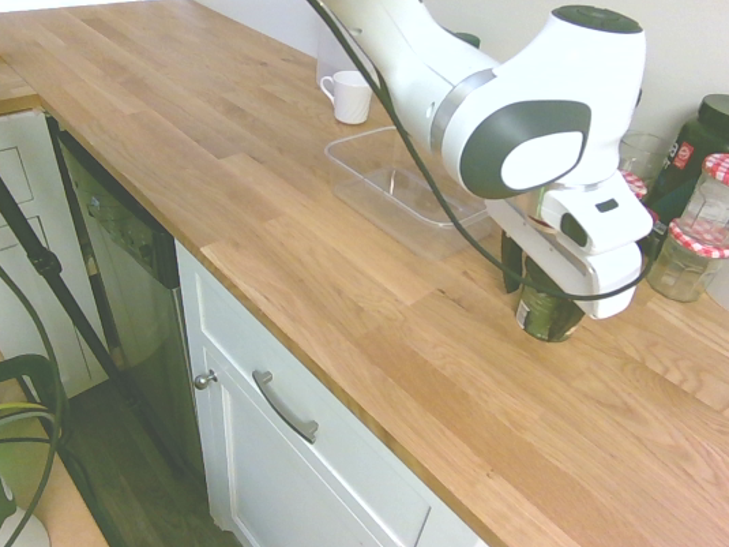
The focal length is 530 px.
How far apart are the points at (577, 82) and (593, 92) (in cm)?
1.8
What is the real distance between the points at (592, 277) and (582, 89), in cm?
17.2
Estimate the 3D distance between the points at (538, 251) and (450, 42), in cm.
23.0
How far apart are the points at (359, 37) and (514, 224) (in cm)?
27.1
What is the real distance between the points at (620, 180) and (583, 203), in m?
0.048
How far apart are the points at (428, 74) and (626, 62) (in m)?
0.147
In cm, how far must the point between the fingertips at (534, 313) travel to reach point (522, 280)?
4.4
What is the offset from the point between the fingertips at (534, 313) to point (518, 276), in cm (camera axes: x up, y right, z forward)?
4.3, -1.6, 1.2
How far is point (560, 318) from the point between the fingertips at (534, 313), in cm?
7.0
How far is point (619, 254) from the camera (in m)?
0.463
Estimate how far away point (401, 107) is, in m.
0.470
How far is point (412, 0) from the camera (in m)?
0.418
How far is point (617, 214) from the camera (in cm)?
45.6
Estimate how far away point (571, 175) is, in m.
0.454
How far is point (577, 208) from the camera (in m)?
0.461
